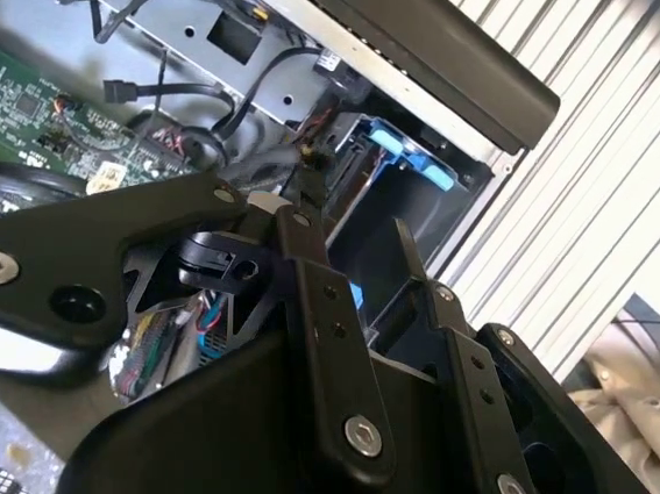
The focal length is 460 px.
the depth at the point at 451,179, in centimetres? 21.6cm
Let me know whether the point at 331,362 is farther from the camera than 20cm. No
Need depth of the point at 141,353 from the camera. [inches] 11.4in
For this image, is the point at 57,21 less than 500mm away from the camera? Yes
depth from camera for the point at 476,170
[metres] 0.220m
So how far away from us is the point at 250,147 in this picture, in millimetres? 346mm
